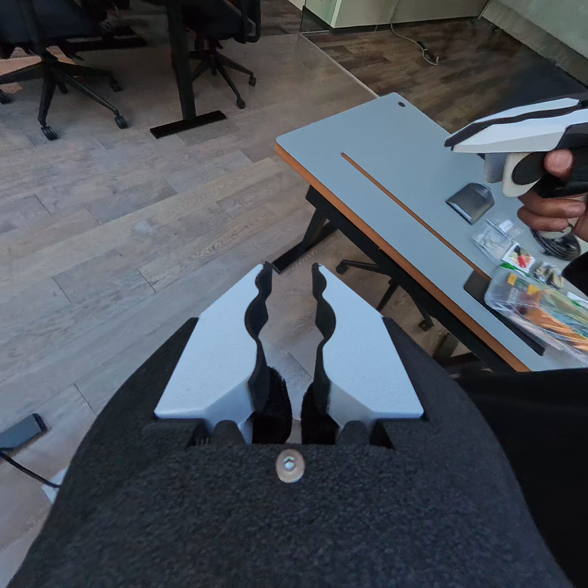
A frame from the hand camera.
the spot at pixel (28, 11) depth from viewpoint: 106.4 centimetres
the spot at pixel (371, 308) depth from viewpoint: 10.0 centimetres
the spot at pixel (138, 202) depth from viewpoint: 142.4 centimetres
the spot at pixel (183, 310) depth from viewpoint: 122.4 centimetres
the spot at pixel (175, 84) depth from viewpoint: 195.9 centimetres
